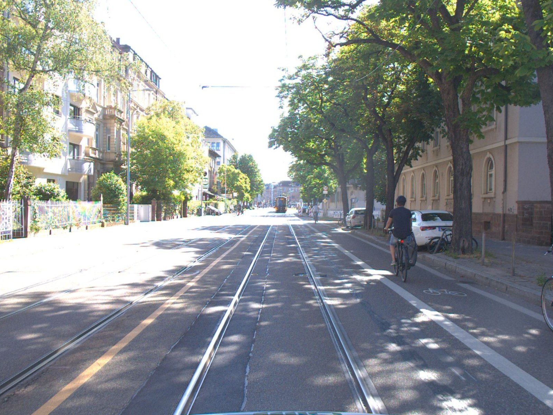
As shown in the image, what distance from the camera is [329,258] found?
16.8m

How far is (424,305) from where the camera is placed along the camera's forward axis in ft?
29.5

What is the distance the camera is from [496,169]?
83.8ft

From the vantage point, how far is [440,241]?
62.4 ft

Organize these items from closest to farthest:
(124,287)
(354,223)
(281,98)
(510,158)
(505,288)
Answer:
(124,287) → (505,288) → (510,158) → (281,98) → (354,223)

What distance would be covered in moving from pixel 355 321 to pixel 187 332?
231cm

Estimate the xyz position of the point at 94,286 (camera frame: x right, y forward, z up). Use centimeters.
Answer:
(-346, 1059, -143)

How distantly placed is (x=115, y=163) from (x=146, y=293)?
141 feet

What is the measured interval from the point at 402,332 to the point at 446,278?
663cm

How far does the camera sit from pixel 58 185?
40.3 m

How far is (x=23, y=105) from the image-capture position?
85.4 feet

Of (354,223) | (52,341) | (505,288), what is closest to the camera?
(52,341)

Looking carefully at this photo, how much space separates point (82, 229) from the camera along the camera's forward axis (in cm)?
2898

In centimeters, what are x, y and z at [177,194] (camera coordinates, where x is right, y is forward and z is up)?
(-1035, 5832, 133)

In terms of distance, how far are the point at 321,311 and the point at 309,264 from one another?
697 centimetres

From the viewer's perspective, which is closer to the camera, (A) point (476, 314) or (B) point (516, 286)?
(A) point (476, 314)

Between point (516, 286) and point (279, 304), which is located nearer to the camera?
point (279, 304)

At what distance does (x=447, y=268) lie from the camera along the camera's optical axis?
15335 mm

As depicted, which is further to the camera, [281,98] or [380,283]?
[281,98]

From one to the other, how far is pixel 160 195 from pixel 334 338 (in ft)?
148

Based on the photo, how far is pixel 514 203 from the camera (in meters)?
23.5

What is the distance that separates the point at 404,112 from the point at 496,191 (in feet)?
17.6

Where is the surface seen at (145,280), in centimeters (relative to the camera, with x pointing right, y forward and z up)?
(-269, 1145, -144)
